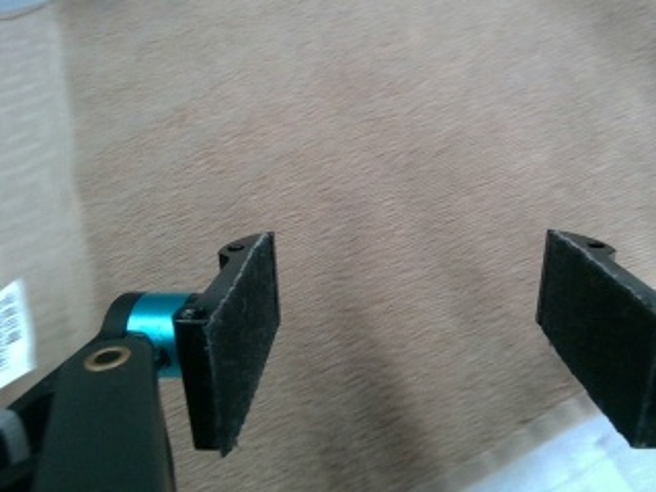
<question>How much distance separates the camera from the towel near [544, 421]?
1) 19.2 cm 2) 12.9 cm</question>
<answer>2</answer>
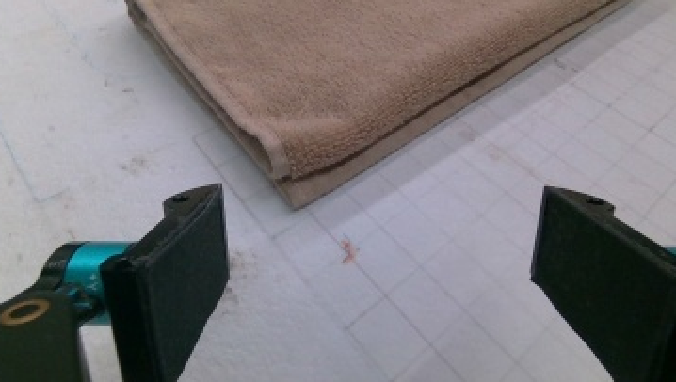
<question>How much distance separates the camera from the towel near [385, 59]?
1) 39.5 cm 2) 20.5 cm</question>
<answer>2</answer>
